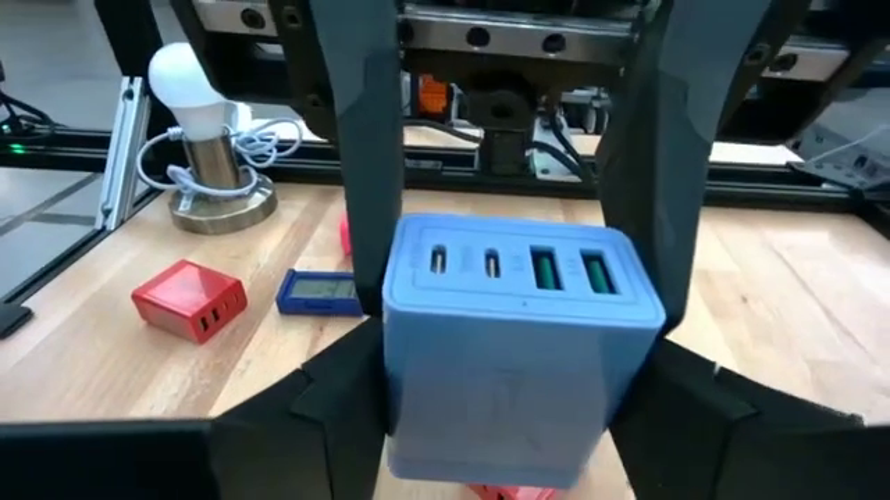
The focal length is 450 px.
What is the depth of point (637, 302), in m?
0.072
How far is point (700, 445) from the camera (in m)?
0.065
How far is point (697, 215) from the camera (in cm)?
8.0
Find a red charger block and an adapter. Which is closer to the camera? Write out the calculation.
Red charger block: pixel (189, 299), depth ≈ 29.9 cm
Adapter: pixel (523, 311), depth ≈ 6.8 cm
Comparison: 6.8 < 29.9
Closer: adapter
